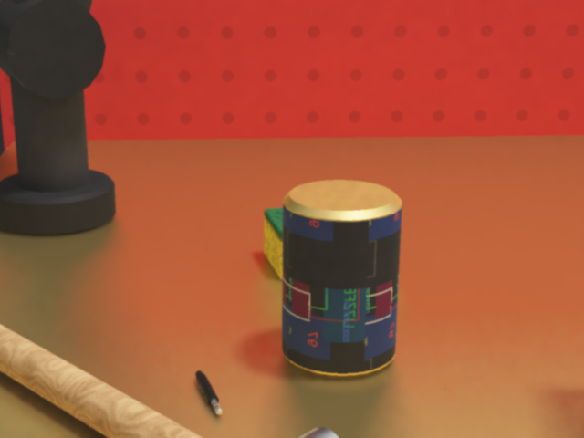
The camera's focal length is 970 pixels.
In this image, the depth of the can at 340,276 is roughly 59 centimetres.
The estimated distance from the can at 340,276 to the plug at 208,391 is 10 centimetres.
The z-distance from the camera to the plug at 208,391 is 58 centimetres.
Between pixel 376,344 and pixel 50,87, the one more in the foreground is pixel 376,344.
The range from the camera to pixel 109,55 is 116 centimetres.
